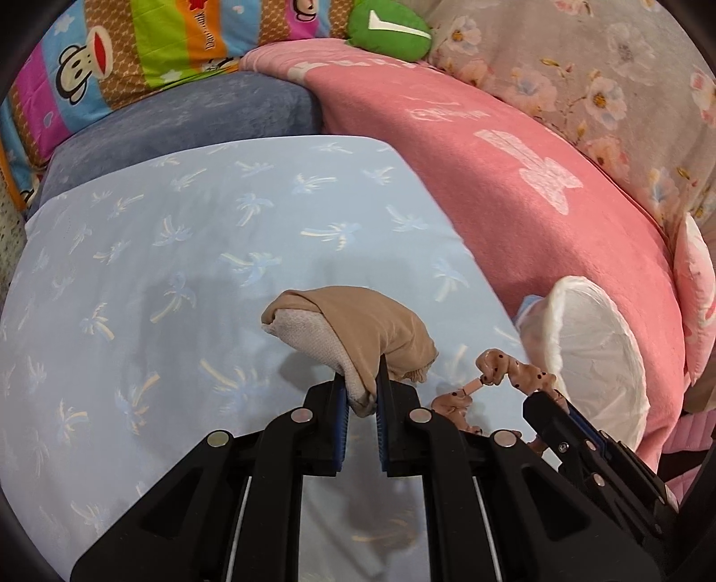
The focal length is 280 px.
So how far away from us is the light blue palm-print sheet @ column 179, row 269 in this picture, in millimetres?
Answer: 211 millimetres
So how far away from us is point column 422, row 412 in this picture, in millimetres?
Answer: 78 millimetres
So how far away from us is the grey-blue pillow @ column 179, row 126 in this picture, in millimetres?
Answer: 384 millimetres
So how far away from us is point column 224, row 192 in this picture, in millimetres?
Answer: 271 millimetres
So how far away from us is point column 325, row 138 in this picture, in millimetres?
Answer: 377 millimetres
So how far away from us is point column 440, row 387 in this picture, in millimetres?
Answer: 201 millimetres
